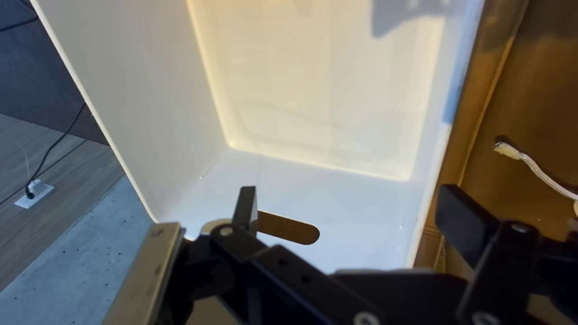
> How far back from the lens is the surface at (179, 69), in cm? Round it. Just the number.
37
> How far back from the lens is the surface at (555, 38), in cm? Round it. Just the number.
27
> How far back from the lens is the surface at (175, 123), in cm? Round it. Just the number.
39
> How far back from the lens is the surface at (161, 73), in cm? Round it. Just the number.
35
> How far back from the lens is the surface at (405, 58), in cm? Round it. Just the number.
31
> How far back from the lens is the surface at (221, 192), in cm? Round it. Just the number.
44
